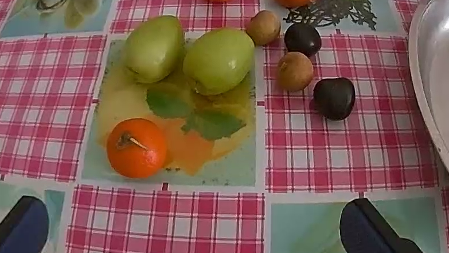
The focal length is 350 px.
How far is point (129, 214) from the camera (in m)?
0.208
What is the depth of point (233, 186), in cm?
20.9
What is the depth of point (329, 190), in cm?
20.0
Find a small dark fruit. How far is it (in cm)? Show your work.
Position in the image: (332, 94)
Opposite edges: (334, 78), (334, 119)
Span in the image = 119 - 78 = 41 px
Actual span ≈ 2.6 cm
Distance = focal length · actual span / span in the image = 350 · 2.6 / 41 = 22.2 cm
